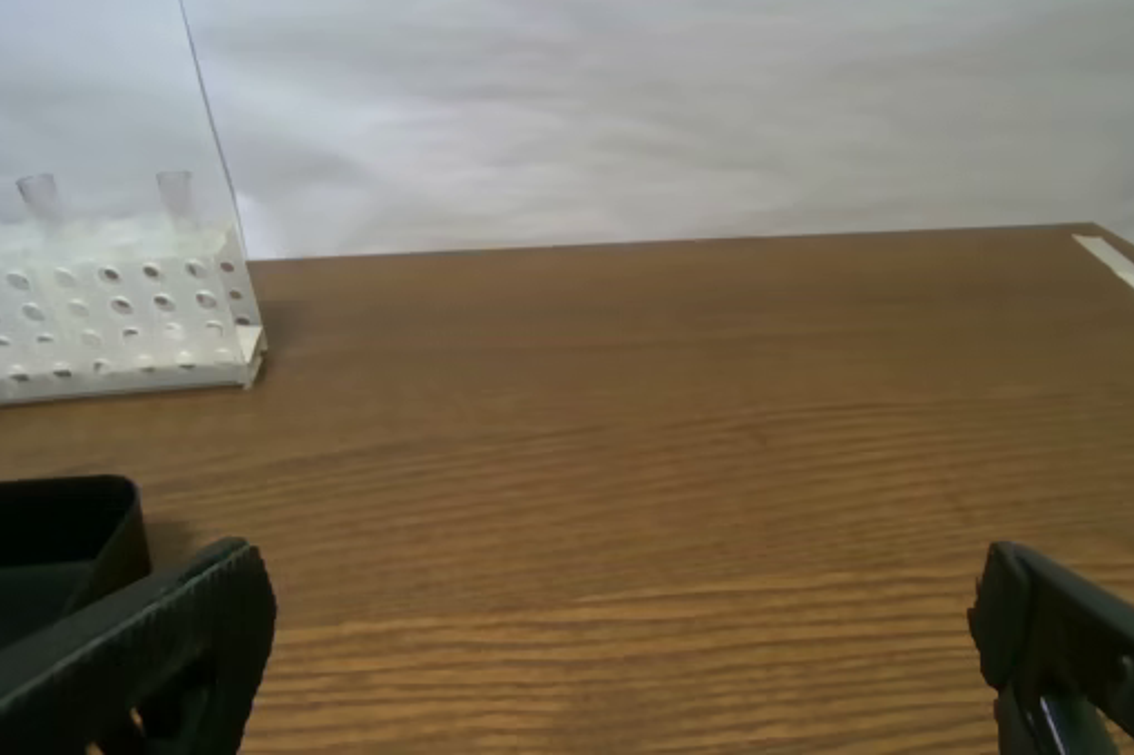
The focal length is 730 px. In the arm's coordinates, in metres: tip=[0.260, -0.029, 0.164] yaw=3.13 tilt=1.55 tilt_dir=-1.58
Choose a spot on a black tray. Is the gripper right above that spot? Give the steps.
Black tray: pixel (27, 546)
Going straight down, the gripper lands: below the image
Offset right in the image ~ -0.260 m
Offset up in the image ~ 0.159 m
Image right, in the arm's axes = (cos(yaw), sin(yaw)) = (cos(3.13), sin(3.13)) = (-1.000, 0.012)
Image up, in the arm's axes = (-sin(yaw), cos(yaw)) = (-0.012, -1.000)
Move = offset right * image right + offset up * image up = -0.260 * (-1.000, 0.012) + 0.159 * (-0.012, -1.000) = (0.258, -0.162) m
New position = tip + move = (0.260, -0.029) + (0.258, -0.162) = (0.518, -0.191) m
Length of the move = sqrt(0.258**2 + (-0.162)**2) = 0.305 m
Lined up (within 0.02 m)? 0.305 >= 0.02, so no
